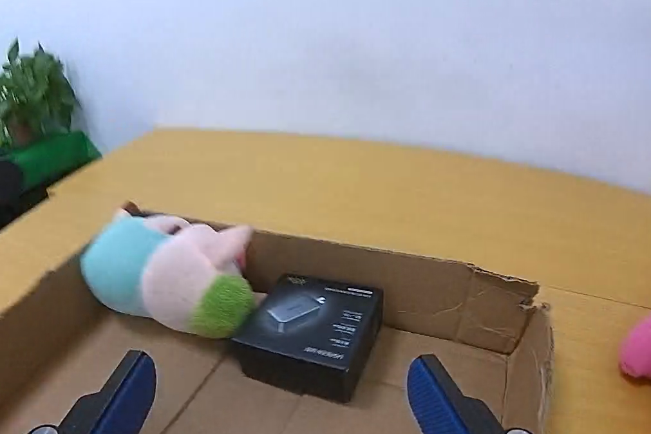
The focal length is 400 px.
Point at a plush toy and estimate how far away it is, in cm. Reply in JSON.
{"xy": [167, 270], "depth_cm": 31.8}
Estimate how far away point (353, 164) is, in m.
0.67
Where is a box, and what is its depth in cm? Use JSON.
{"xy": [310, 337], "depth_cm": 28.2}
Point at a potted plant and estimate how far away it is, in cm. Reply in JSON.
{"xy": [28, 102], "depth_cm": 95.9}
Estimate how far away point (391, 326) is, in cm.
34.0
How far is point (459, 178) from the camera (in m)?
0.59
